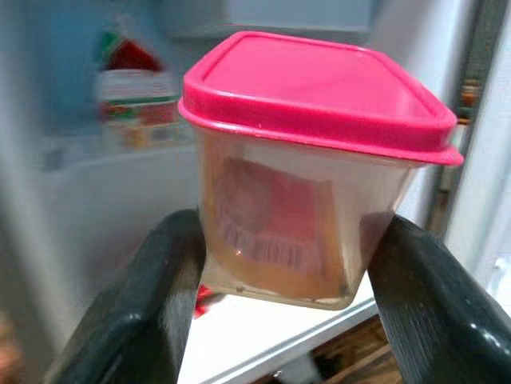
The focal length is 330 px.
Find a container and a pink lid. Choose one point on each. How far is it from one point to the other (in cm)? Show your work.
Container: at (316, 131), depth ≈ 6.4 cm
Pink lid: at (275, 87), depth ≈ 7.0 cm
Offset in the image plane ≈ 1.3 cm
Depth offset = 7.0 - 6.4 = 0.6 cm
Total distance = √(offset in the image plane² + depth offset²) = √(1.3² + 0.6²) = 1.4 cm
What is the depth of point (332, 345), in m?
0.386
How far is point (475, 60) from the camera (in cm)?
31.6
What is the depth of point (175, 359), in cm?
7.0
